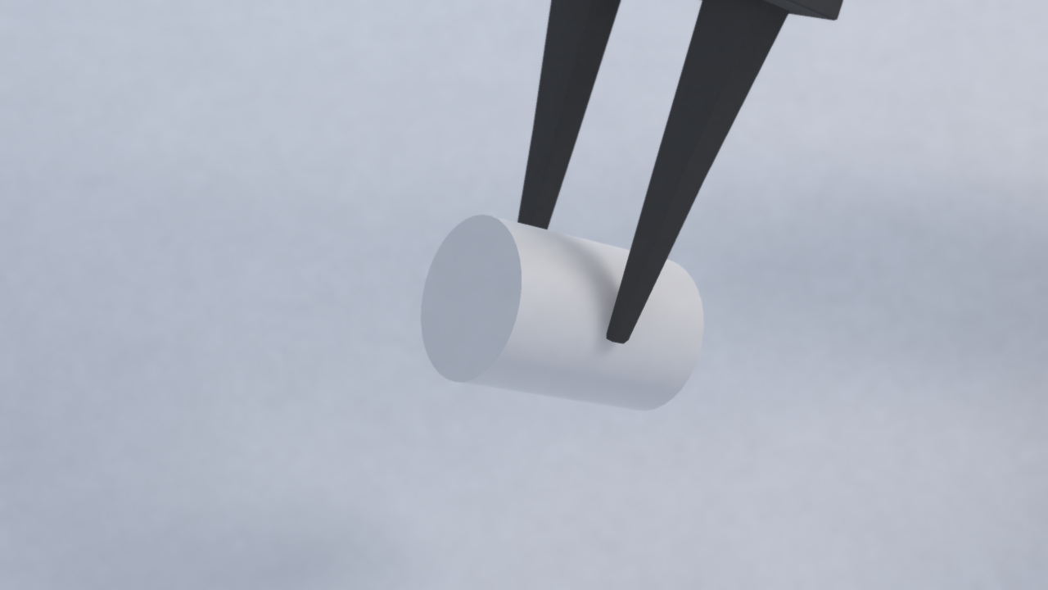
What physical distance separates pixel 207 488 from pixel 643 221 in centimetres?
21.0

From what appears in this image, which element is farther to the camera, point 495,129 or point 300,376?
point 495,129

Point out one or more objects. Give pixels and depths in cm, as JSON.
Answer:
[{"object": "cylinder", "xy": [554, 317], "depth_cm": 39.1}]

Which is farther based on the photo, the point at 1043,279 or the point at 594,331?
the point at 1043,279

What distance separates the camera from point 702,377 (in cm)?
56.5

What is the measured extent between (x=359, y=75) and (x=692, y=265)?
24.4 centimetres

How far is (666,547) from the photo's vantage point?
1.610 feet

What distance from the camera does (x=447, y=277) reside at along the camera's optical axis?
0.412 meters

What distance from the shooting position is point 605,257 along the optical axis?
411 mm

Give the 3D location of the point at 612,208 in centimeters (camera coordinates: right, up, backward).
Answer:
(4.1, 4.0, -66.6)

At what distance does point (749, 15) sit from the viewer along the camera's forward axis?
374 mm

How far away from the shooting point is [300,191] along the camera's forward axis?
0.680m

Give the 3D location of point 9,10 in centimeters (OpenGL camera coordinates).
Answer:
(-30.4, 16.8, -84.8)

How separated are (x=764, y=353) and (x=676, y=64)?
256 mm

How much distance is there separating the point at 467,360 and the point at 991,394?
253 mm

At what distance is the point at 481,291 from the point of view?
1.305 ft

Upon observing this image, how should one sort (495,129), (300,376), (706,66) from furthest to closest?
(495,129), (300,376), (706,66)

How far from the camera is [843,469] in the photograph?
52.2 centimetres
